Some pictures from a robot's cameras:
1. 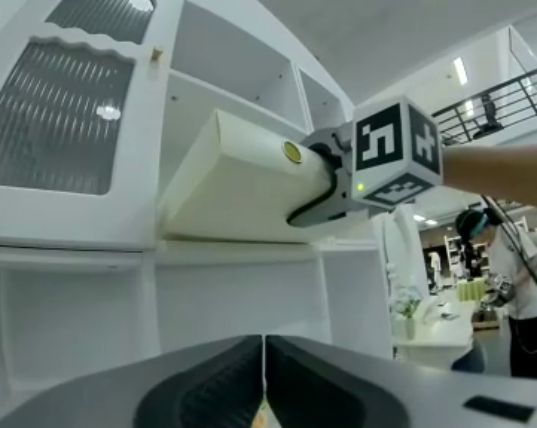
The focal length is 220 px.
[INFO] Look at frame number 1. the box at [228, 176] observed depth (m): 0.202
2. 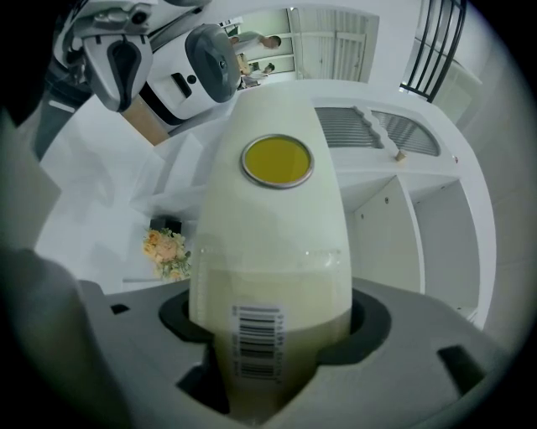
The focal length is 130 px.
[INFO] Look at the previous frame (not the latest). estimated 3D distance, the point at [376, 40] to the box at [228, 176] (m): 5.691
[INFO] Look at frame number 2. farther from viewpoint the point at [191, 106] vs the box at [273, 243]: point at [191, 106]
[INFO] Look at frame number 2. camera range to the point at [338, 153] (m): 0.219
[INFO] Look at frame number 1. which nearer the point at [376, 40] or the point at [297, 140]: point at [297, 140]
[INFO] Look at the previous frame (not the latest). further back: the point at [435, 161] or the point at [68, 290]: point at [68, 290]
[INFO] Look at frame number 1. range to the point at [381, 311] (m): 0.689
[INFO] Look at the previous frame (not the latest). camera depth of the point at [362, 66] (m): 4.373
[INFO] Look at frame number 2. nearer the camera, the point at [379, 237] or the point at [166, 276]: point at [379, 237]
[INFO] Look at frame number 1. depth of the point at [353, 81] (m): 4.679
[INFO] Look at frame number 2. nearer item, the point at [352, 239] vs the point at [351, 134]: point at [351, 134]
